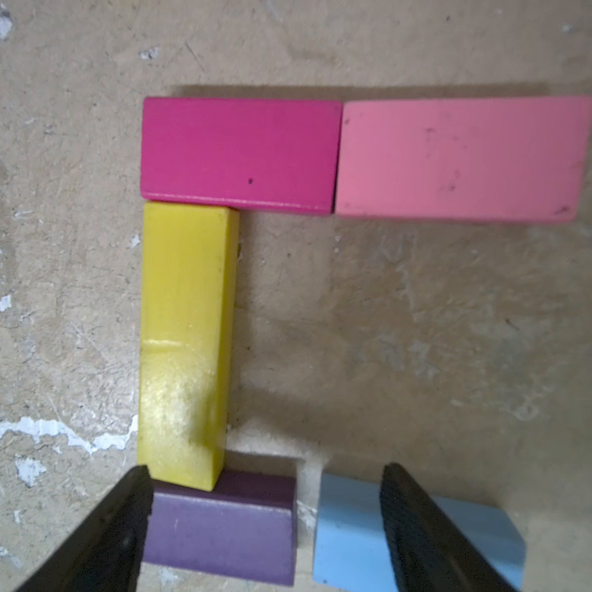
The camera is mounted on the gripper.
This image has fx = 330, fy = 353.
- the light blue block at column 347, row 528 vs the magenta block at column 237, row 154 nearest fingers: the light blue block
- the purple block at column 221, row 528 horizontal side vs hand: left
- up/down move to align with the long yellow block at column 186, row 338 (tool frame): up by 1.1 inches
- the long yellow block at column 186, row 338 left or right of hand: left
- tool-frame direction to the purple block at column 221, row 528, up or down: down
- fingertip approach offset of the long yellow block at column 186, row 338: 1.1 inches
